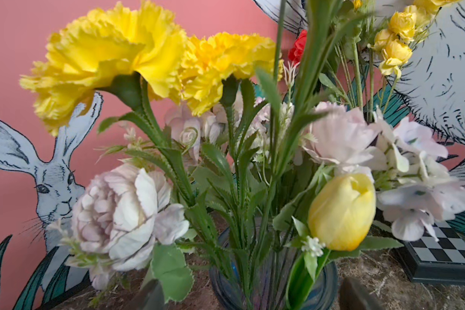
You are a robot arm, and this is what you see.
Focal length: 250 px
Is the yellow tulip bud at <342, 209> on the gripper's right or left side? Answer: right
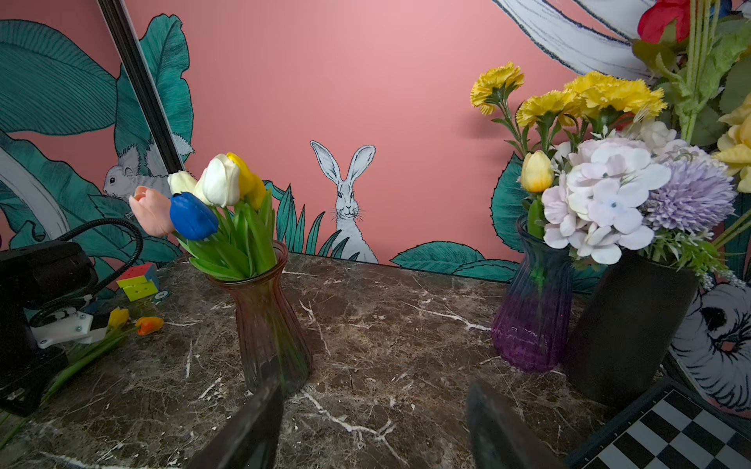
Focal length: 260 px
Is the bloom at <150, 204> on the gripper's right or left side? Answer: left
